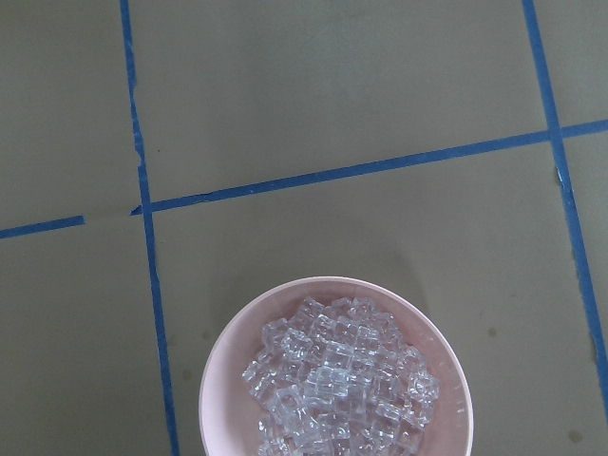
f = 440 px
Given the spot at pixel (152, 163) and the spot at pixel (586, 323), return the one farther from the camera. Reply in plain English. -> In this photo, of the spot at pixel (152, 163) and the spot at pixel (586, 323), the more distant one is the spot at pixel (152, 163).
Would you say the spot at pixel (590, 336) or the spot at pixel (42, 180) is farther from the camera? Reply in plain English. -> Between the spot at pixel (590, 336) and the spot at pixel (42, 180), the object deeper in the scene is the spot at pixel (42, 180).
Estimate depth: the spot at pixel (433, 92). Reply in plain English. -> Along the camera's viewing axis, the spot at pixel (433, 92) is 42.3 centimeters out.
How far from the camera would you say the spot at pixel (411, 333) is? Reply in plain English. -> Seen from the camera, the spot at pixel (411, 333) lies at a depth of 37.0 centimeters.
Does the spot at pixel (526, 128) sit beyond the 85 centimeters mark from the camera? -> no
